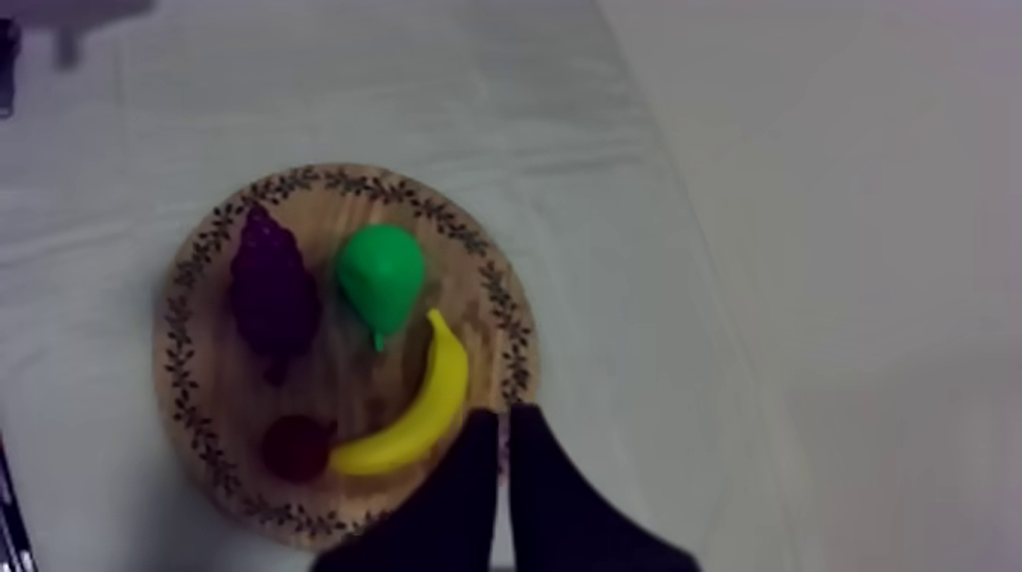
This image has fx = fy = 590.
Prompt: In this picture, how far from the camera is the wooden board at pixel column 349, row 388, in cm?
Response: 42.6 cm

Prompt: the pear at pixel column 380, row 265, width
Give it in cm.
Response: 6.2 cm

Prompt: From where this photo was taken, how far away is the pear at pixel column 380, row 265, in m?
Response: 0.406 m

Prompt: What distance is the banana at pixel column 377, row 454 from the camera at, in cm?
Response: 38.9 cm

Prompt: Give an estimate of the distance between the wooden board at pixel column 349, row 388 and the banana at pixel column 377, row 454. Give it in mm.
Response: 62 mm

